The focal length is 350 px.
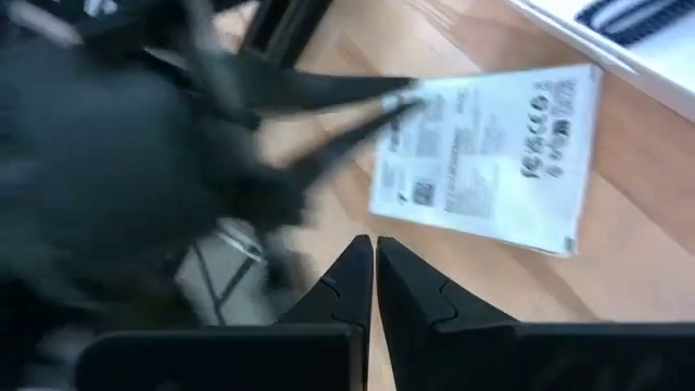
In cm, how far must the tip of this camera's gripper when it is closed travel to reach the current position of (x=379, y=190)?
14.4

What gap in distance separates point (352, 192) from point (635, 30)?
0.598 feet

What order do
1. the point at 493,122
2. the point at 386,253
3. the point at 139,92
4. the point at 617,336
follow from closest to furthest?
the point at 617,336 < the point at 386,253 < the point at 139,92 < the point at 493,122

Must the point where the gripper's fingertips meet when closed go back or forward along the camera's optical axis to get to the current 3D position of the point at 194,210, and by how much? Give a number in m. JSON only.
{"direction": "forward", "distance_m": 0.031}

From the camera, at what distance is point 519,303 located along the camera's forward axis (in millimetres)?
182

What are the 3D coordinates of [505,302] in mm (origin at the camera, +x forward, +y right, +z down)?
(187, 85, 56)

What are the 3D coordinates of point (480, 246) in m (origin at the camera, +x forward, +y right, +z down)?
(0.198, 0.076, 0.028)

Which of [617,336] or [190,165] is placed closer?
[617,336]

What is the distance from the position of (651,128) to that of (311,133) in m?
0.227

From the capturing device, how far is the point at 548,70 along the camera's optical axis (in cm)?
17.7

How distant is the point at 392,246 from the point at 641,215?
4.94 inches

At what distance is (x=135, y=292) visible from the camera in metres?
0.165

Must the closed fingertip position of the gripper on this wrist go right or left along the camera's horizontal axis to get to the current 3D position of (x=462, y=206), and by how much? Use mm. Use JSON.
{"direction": "right", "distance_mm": 57}

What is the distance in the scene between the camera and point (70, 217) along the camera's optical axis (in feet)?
0.420

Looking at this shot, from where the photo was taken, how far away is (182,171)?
13.6 centimetres

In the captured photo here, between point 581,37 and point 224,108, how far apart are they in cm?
16.7

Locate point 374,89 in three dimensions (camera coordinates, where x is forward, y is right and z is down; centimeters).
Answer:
(15.5, 1.3, -4.7)

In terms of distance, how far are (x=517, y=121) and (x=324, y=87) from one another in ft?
0.349

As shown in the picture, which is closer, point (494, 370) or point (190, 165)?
point (494, 370)

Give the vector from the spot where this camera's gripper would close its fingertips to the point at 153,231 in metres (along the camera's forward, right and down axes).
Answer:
(0.030, -0.086, -0.005)

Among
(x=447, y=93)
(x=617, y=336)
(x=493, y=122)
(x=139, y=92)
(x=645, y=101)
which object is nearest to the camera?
(x=617, y=336)

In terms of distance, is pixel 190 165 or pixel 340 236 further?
pixel 340 236

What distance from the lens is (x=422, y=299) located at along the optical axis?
6.8 centimetres

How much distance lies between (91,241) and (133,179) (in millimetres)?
29

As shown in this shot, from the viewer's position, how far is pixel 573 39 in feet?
0.553

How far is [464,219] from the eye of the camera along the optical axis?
203 mm

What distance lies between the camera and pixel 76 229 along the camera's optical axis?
13.0 cm
